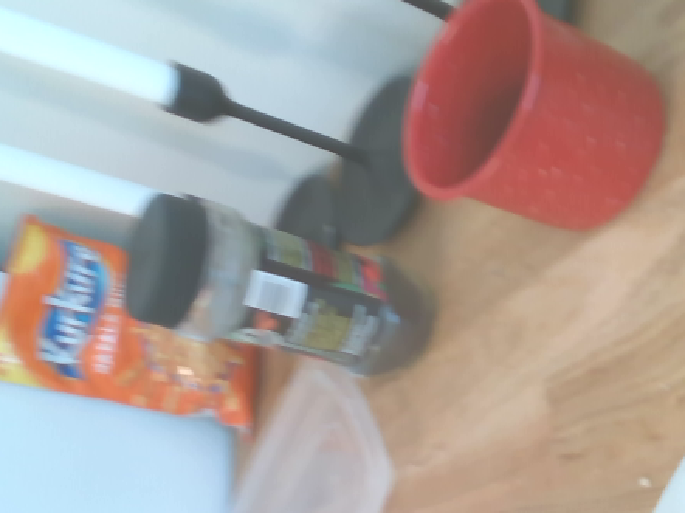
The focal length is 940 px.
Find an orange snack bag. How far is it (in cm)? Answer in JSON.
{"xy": [98, 346], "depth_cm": 67.6}
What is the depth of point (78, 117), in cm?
65.3
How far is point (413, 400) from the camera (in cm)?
51.2
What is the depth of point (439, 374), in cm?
49.7
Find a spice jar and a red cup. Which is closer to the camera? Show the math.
Spice jar: at (270, 287), depth ≈ 46.0 cm
Red cup: at (541, 106), depth ≈ 35.5 cm
Compare the depths: 35.5 < 46.0
Closer to the camera: red cup
